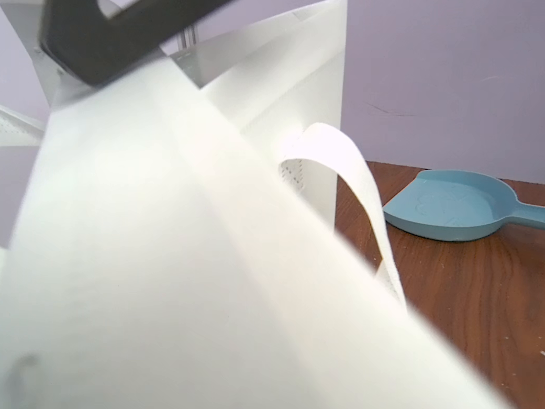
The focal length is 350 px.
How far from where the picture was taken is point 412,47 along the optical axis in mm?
581

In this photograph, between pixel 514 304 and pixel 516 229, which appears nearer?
pixel 514 304

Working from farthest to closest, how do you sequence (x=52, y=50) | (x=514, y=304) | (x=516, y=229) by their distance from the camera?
(x=516, y=229), (x=514, y=304), (x=52, y=50)

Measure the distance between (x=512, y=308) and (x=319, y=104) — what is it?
1.063ft

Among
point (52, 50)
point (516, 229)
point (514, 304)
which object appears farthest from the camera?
point (516, 229)

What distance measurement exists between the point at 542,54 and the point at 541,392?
1.296 ft

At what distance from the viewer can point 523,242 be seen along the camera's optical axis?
17.80 inches

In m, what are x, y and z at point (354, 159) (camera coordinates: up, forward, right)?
(0.016, 0.166, 0.033)

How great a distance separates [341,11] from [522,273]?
1.219 feet

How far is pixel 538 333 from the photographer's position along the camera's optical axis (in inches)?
13.78

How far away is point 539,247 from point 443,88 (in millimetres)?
249

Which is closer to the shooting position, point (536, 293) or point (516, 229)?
point (536, 293)

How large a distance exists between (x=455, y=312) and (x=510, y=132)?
316 mm

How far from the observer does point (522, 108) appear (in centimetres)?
56.3

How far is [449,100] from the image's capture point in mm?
590

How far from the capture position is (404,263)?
1.407 feet

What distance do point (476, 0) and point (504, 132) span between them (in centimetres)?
16.8

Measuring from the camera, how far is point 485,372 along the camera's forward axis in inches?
12.51

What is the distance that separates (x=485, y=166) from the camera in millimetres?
612

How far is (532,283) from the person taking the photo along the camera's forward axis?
1.313 feet

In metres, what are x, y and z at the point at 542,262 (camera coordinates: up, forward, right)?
(-0.062, 0.424, 0.280)

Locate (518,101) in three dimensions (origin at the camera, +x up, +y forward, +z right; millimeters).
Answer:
(119, 560, 316)

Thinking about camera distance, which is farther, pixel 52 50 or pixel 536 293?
pixel 536 293
